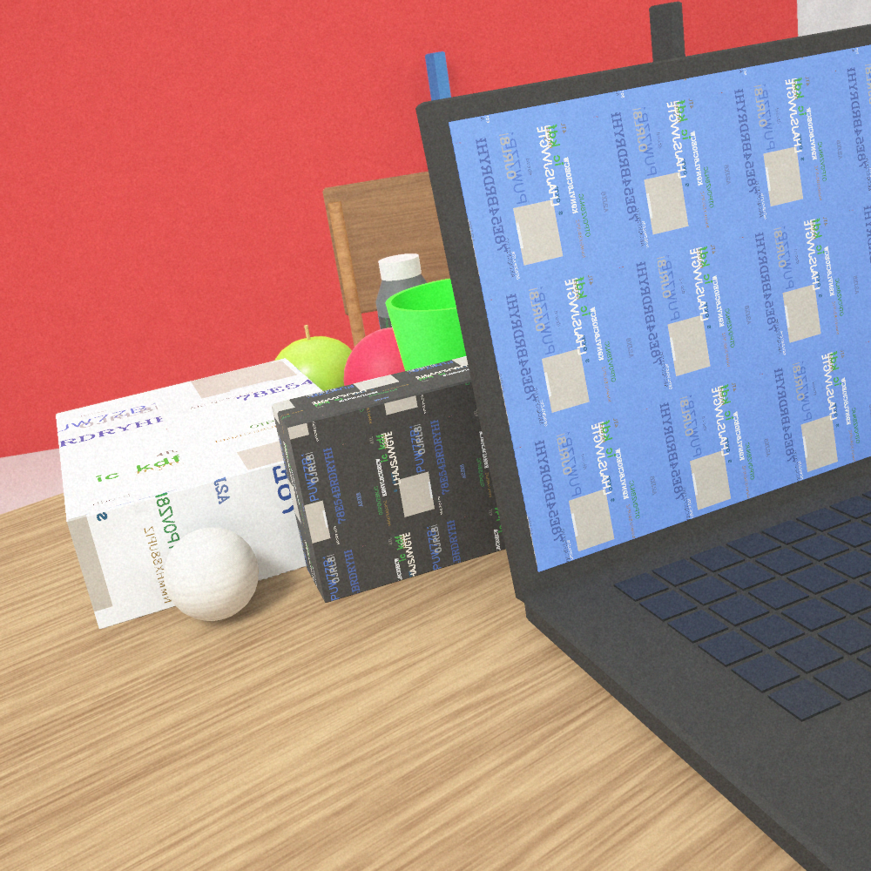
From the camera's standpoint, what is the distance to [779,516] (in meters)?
0.46

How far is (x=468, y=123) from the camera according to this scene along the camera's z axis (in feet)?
1.29

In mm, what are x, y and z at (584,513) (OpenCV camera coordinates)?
(63, 33, 432)

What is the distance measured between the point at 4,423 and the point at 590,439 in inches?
137.11

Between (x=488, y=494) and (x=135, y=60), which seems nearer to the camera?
(x=488, y=494)

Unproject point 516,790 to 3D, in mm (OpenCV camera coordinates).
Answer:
(27, 116, 334)

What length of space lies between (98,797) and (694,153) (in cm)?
34.4

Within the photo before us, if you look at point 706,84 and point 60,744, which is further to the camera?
point 706,84

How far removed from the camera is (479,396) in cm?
41.2

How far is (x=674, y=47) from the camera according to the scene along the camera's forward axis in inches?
82.23

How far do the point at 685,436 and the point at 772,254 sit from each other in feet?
0.29

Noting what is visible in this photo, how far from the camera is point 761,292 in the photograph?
45.2 cm

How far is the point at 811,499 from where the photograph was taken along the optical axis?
47.1cm

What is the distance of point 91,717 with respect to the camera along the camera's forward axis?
414 mm

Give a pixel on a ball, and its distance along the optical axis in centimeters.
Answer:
(211,574), 45.1 centimeters

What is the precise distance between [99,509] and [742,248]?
312 mm

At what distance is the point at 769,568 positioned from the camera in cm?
41.8

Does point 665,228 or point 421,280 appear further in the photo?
point 421,280
